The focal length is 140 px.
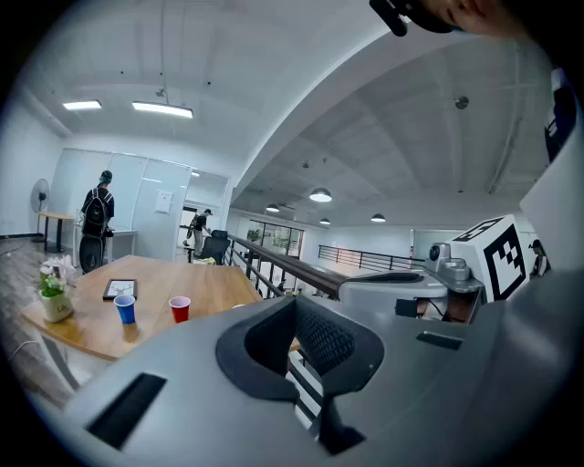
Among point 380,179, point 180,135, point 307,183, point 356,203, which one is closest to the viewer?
point 180,135

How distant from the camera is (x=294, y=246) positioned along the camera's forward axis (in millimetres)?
6970

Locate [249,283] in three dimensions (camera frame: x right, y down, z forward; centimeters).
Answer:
(-30.1, 37.2, 90.6)

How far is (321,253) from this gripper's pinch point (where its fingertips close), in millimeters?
7047

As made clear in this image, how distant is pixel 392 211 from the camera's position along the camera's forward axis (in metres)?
4.993

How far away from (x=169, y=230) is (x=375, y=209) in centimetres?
719.6

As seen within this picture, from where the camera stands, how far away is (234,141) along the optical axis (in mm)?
3194

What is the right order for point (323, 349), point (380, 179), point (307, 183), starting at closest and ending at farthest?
point (323, 349) → point (380, 179) → point (307, 183)

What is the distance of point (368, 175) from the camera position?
398.8 centimetres

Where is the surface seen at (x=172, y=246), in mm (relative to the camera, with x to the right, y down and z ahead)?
(-2792, 381, 2579)

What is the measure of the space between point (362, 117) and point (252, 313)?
341.6cm

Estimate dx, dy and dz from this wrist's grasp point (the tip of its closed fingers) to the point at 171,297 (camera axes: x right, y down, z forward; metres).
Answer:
(-0.571, 0.260, 0.366)

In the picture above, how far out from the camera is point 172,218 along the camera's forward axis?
101.90 inches

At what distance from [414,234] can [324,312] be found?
6.855 metres

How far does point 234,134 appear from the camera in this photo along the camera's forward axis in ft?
9.961

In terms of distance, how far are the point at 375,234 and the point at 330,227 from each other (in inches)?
85.34

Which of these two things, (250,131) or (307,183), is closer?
(250,131)

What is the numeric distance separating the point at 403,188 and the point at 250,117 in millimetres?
5306

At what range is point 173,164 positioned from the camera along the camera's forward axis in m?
2.530

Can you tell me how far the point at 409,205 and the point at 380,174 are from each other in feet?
7.365

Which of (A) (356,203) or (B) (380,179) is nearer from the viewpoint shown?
(B) (380,179)

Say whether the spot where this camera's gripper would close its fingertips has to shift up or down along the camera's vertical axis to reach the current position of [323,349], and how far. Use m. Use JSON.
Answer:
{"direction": "down", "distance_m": 0.022}

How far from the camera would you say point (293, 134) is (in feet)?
4.225

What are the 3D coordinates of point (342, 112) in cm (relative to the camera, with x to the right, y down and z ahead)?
(98.8, -233.3, 214.0)

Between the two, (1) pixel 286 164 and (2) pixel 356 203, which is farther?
(2) pixel 356 203

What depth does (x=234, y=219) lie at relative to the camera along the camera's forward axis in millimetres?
6164

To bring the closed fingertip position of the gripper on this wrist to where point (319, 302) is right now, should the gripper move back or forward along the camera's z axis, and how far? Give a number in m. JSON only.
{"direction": "back", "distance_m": 0.018}
